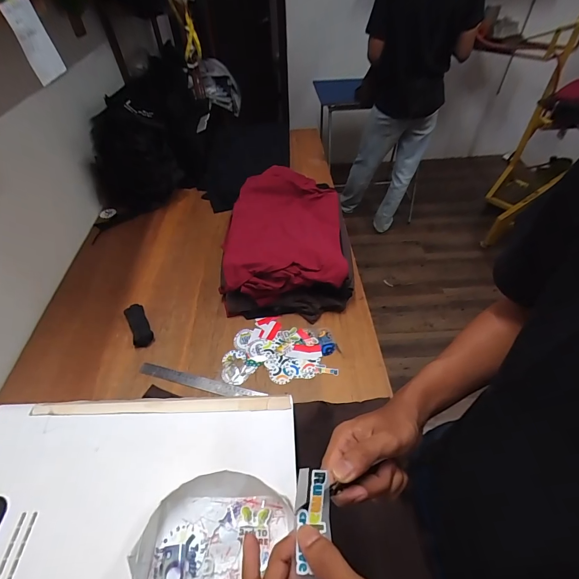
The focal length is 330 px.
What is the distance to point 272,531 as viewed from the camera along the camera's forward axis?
437 mm

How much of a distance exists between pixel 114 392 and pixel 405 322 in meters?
1.489

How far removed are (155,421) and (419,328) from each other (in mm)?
1566

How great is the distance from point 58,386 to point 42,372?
5.9 cm

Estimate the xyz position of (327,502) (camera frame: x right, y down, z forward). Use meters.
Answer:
(0.032, 0.175, 0.272)

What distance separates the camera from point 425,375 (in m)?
0.385

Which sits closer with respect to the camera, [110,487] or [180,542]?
[180,542]

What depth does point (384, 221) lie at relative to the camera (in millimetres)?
2220

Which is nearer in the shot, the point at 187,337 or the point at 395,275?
the point at 187,337

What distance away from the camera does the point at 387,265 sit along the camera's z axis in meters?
2.130

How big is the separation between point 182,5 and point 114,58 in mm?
363

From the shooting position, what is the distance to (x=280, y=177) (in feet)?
3.665

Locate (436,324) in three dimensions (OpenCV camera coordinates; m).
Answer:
(0.802, 0.192, 1.803)

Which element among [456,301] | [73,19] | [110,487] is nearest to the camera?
[110,487]

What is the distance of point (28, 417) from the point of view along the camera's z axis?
21.19 inches

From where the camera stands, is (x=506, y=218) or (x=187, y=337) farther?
(x=506, y=218)

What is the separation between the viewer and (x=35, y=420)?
1.749 ft

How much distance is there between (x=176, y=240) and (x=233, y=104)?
51.24 inches

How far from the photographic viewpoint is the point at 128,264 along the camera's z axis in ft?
3.364

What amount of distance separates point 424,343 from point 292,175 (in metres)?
1.134

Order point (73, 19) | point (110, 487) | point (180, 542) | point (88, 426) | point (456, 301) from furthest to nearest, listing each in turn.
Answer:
point (456, 301)
point (73, 19)
point (88, 426)
point (110, 487)
point (180, 542)

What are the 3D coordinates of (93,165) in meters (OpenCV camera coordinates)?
(-0.704, -0.445, 1.183)

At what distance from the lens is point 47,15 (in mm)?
1073
